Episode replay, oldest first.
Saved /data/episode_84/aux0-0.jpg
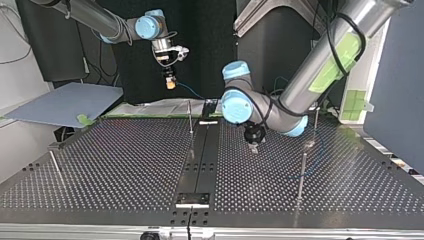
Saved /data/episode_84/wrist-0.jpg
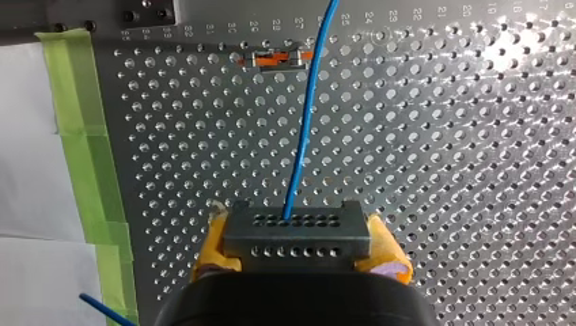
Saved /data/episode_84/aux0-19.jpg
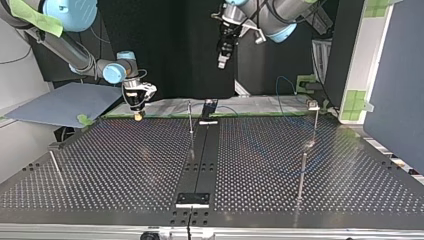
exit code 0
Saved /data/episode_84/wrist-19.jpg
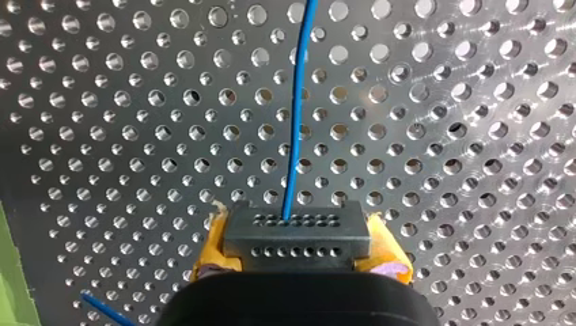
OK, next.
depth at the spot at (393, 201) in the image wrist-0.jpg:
39.8 centimetres
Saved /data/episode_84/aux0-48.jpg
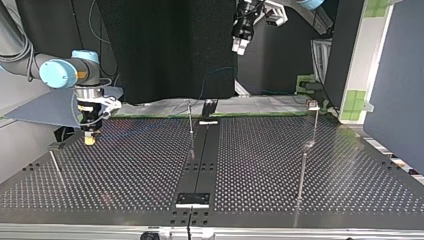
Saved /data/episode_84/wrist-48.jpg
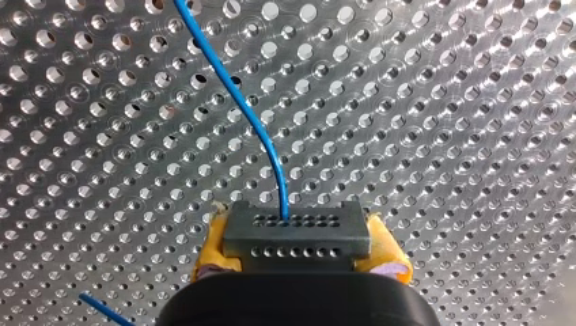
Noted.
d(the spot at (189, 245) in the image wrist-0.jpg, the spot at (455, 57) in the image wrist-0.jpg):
31.4 centimetres
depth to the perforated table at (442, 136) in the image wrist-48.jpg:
30.3 centimetres
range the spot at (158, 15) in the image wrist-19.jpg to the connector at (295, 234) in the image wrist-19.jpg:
15.2 centimetres
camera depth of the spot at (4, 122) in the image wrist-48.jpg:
28.7 centimetres
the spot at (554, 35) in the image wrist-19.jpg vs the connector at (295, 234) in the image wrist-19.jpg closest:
the connector at (295, 234) in the image wrist-19.jpg
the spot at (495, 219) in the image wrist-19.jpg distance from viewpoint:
23.1 centimetres
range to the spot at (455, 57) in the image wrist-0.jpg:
35.3 centimetres
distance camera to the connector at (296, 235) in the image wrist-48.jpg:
11.3 centimetres
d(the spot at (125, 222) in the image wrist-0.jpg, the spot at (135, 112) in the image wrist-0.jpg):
11.9 centimetres
